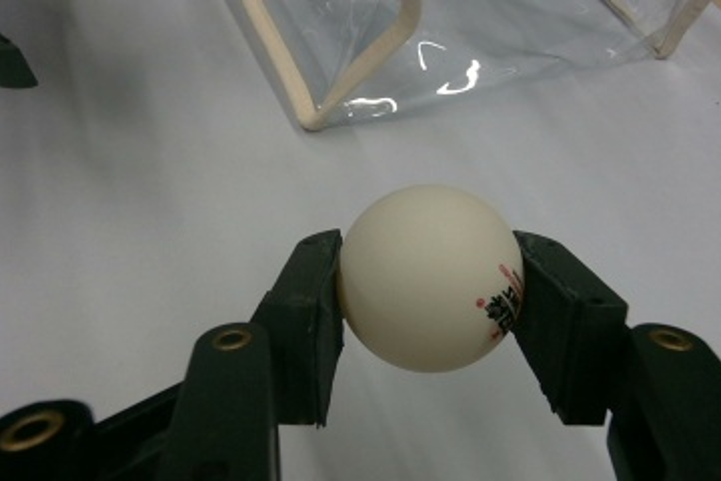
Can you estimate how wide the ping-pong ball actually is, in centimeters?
3.2 centimetres.
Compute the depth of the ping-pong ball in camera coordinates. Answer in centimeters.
6.8 centimetres.
